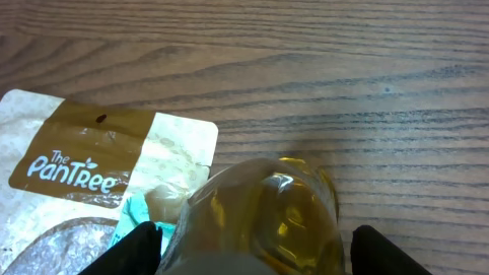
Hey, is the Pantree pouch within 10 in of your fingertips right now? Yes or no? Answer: yes
